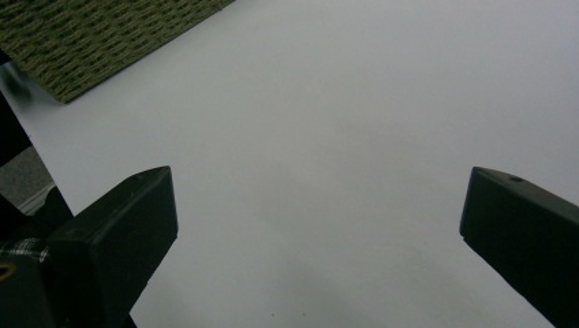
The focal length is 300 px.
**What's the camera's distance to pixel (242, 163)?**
about 26.0 cm

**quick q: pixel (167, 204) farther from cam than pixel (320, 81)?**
no

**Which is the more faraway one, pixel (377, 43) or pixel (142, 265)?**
pixel (377, 43)

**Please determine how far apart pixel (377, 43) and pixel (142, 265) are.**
about 32.3 cm

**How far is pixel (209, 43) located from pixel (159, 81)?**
about 8.2 cm

